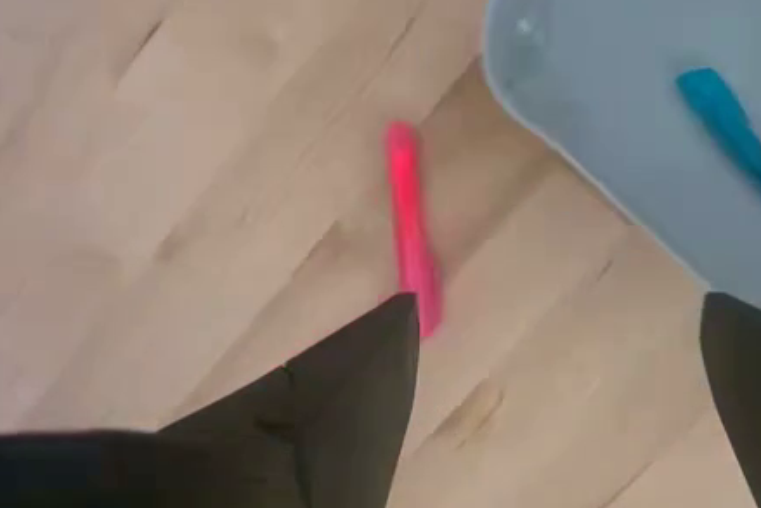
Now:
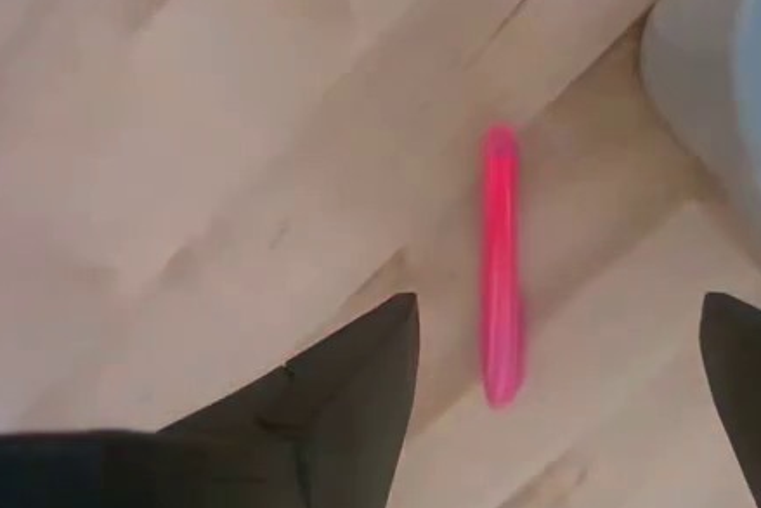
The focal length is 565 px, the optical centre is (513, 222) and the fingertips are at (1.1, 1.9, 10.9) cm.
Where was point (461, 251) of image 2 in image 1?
[380, 221]
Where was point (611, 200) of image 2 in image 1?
[491, 175]
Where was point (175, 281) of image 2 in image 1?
[166, 259]
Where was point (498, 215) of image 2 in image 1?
[405, 193]
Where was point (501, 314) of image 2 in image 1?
[414, 271]
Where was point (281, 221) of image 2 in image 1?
[242, 206]
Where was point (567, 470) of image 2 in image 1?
[488, 393]
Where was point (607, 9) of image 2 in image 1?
[469, 30]
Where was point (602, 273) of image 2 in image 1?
[492, 232]
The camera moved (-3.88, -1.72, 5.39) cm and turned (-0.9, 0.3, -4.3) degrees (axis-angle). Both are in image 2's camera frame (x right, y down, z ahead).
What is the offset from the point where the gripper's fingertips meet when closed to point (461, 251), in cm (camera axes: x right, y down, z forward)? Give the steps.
Match in image 1: (380, 221)
Lens distortion: small
With the camera's turn undone = (380, 221) rotated by (0.9, -0.3, 4.3) degrees = (378, 202)
Disparity in x = 378 - 461 = -83 px
Pixels from centre = 378 - 513 = -135 px
Depth = (focal length * move right - pixels from centre * move ahead) / disparity = (565 * (-3.88) - (-135) * 5.39) / (-83) = (-2192.2 - (-727.65)) / (-83) = -1464.55 / (-83) = 17.6 cm
Right of the camera = (x - centre x) * depth / focal length = (461 - 513) * 17.6 / 565 = -1.6 cm
Down from the camera = (y - centre y) * depth / focal length = (251 - 222) * 17.6 / 565 = 0.9 cm
Offset = (right, down, depth) - fingertips = (-1.6, 0.9, 17.6) - (1.1, 1.9, 10.9) = (-2.7, -1.0, 6.7) cm
If I closed now, would that point be between the fingertips? no
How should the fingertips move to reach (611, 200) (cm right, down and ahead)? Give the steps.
Match in image 1: (491, 175)
Lens distortion: small
With the camera's turn undone = (491, 175) rotated by (0.9, -0.3, 4.3) degrees = (492, 164)
Disparity in x = 492 - 611 = -119 px
Pixels from centre = 492 - 513 = -21 px
Depth = (focal length * move right - pixels from centre * move ahead) / disparity = (565 * (-3.88) - (-21) * 5.39) / (-119) = (-2192.2 - (-113.19)) / (-119) = -2079.01 / (-119) = 17.5 cm
Right of the camera = (x - centre x) * depth / focal length = (611 - 513) * 17.5 / 565 = 3.0 cm
Down from the camera = (y - centre y) * depth / focal length = (200 - 222) * 17.5 / 565 = -0.7 cm
Offset = (right, down, depth) - fingertips = (3.0, -0.7, 17.5) - (1.1, 1.9, 10.9) = (1.9, -2.6, 6.6) cm
If I closed now, would that point be between the fingertips? no
